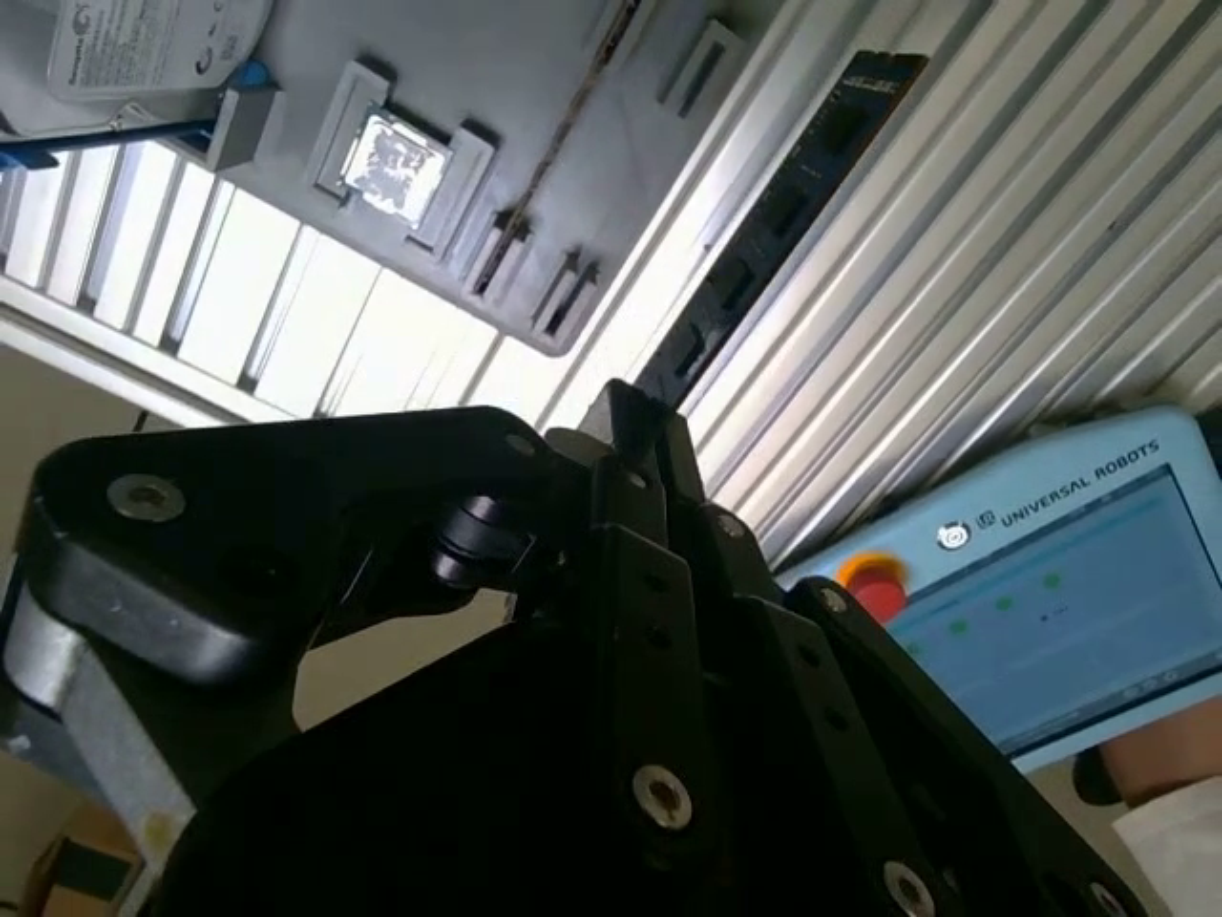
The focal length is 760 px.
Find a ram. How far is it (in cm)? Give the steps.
Pixel: (764, 226)
Endpoints: (661, 400), (892, 56)
Size in the image = sqrt((892 - 661)^2 + (400 - 56)^2) = 414 px
True size ≈ 7.3 cm
Distance = focal length * true size / size in the image = 760 * 7.3 / 414 = 13.4 cm
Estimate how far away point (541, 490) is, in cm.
10.6
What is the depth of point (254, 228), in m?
0.341
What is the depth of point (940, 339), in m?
0.370
